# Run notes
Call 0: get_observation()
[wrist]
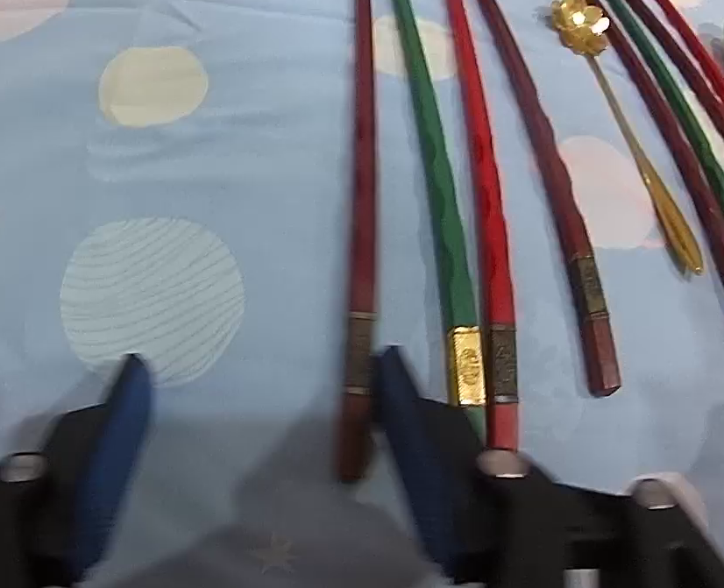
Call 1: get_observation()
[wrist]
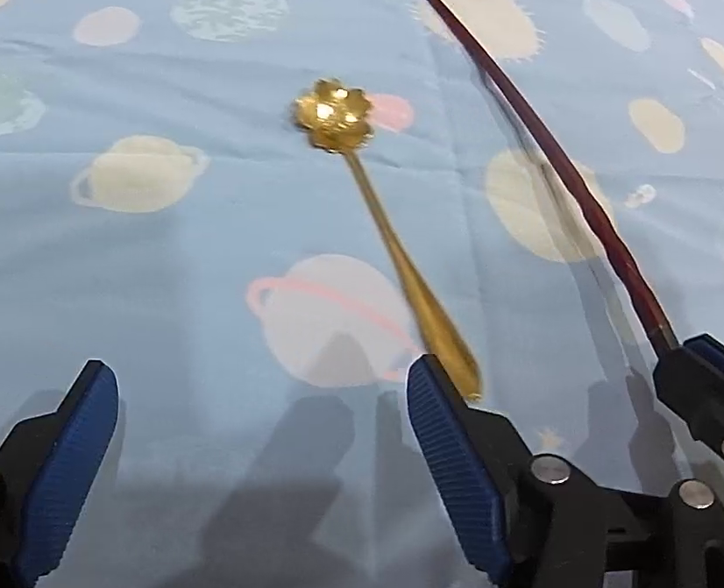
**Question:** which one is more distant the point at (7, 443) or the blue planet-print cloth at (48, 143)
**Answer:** the blue planet-print cloth at (48, 143)

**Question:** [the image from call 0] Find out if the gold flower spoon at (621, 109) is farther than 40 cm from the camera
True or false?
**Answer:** false

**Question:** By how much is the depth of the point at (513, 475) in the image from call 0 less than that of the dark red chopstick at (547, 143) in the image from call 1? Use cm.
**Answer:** 11.9 cm

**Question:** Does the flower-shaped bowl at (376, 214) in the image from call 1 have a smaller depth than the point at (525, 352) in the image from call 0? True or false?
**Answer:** false

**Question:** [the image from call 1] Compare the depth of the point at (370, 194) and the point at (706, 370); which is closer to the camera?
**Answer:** the point at (706, 370)

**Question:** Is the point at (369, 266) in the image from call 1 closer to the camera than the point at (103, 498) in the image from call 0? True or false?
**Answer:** false

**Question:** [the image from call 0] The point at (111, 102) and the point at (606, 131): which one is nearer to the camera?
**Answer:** the point at (111, 102)

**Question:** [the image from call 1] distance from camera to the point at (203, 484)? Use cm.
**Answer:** 12.8 cm

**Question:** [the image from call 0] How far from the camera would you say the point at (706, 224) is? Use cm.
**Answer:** 16.3 cm

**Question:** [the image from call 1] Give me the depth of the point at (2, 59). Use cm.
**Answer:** 17.4 cm

